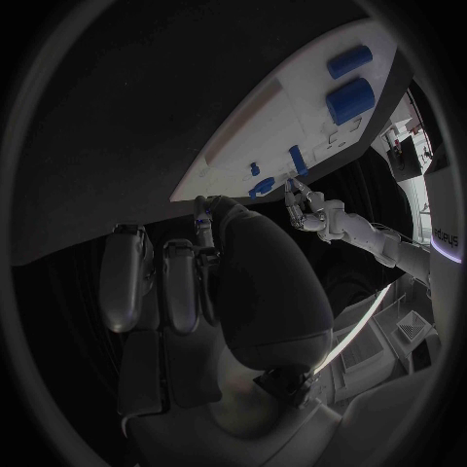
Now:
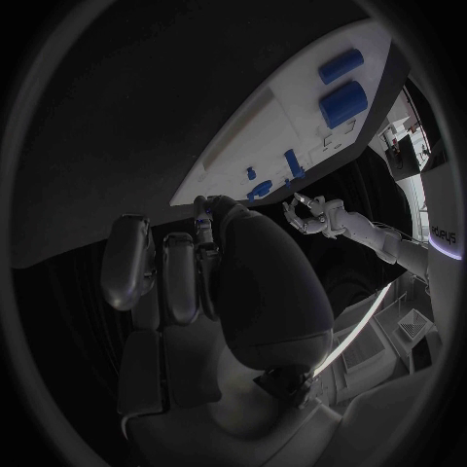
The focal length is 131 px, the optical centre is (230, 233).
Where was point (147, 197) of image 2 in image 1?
[146, 193]
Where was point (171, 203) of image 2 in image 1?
[171, 199]
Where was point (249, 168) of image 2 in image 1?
[253, 164]
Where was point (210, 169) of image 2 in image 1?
[212, 164]
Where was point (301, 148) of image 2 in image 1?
[305, 144]
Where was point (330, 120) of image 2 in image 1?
[337, 116]
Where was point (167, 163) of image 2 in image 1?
[168, 157]
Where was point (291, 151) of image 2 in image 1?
[296, 147]
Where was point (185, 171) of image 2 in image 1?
[186, 166]
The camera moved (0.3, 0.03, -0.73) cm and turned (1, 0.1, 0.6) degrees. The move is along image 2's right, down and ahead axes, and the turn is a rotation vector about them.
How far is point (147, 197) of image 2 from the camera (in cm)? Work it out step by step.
In image 1: (146, 193)
Lens distortion: too large to triangulate
Estimated depth ≈ 18.0 cm
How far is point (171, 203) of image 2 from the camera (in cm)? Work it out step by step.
In image 1: (171, 199)
Lens distortion: too large to triangulate
Estimated depth ≈ 22.5 cm
